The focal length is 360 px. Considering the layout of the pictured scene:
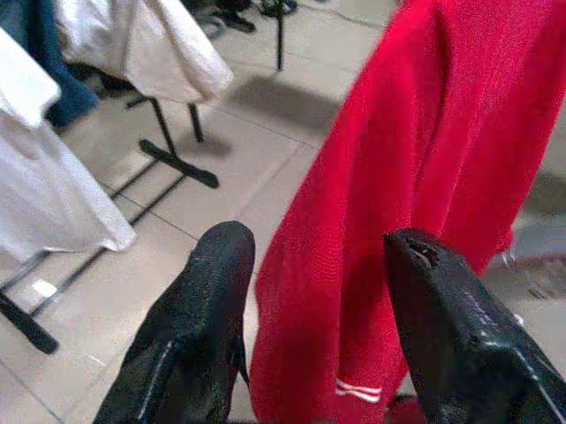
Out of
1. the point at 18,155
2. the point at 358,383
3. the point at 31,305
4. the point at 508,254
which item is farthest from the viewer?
the point at 31,305

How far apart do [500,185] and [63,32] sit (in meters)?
0.86

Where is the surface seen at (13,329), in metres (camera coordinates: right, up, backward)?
(-0.723, -0.304, -0.946)

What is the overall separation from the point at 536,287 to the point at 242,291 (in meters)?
0.53

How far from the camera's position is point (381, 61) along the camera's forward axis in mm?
86

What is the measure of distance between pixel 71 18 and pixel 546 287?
92.8 cm

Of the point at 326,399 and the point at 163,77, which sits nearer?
the point at 326,399

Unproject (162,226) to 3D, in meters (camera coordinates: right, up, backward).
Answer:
(-0.393, -0.041, -1.127)

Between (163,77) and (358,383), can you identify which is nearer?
(358,383)

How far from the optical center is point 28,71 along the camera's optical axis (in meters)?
0.64

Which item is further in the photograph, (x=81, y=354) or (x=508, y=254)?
(x=81, y=354)

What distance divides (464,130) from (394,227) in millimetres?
33

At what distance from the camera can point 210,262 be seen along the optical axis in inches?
2.99

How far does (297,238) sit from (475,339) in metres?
0.05

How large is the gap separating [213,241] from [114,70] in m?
0.97

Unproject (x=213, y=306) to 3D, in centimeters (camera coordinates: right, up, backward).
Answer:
(-1.3, -1.7, -6.4)

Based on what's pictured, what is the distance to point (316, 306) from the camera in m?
0.09

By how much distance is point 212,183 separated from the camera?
3.967 feet

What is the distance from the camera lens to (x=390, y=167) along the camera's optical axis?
0.304 ft

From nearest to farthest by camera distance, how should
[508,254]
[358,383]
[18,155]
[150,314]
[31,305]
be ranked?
[150,314] → [358,383] → [508,254] → [18,155] → [31,305]

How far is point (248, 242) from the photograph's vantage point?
9.2 cm

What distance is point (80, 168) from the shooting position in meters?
0.85

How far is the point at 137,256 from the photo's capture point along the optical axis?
3.488 feet
